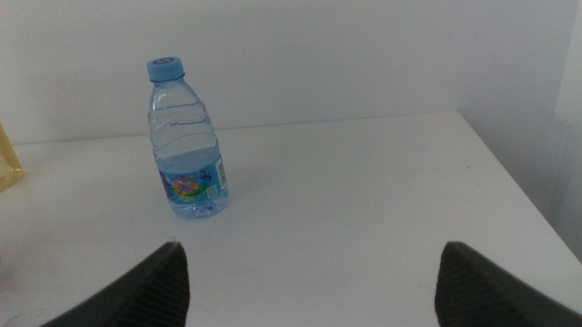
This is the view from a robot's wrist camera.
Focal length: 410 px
Question: The bottle near (x=185, y=141), left of the hand or right of it? Reply in plain English.
Answer: Left, I think.

Question: What's the along-axis gap between the gripper tips and the bottle near (x=185, y=141)? Reply in plain English.
Answer: Around 29.1 centimeters to go.

